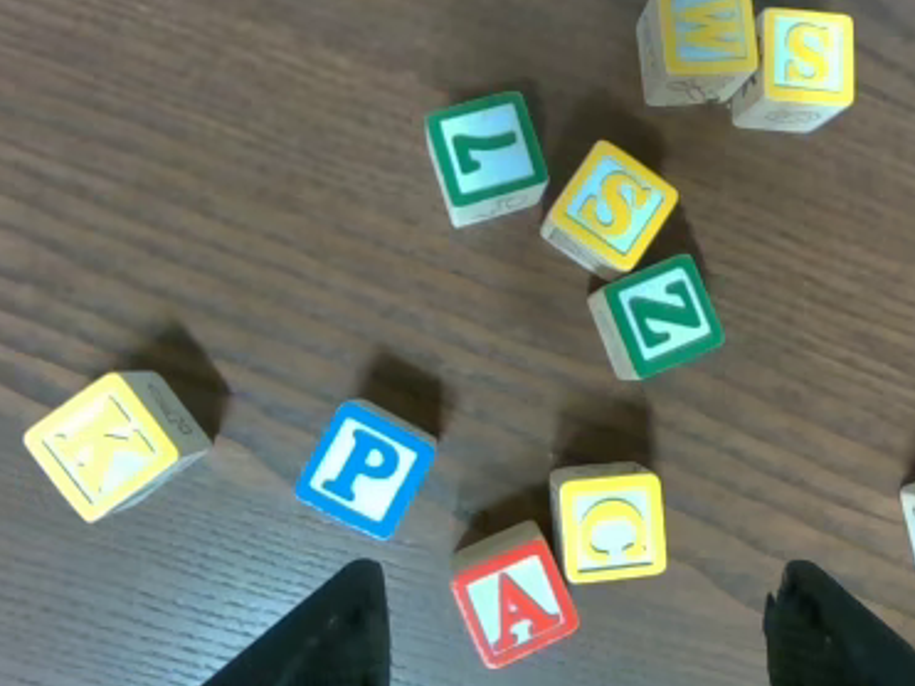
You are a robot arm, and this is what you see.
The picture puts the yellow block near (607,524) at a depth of 9 in.
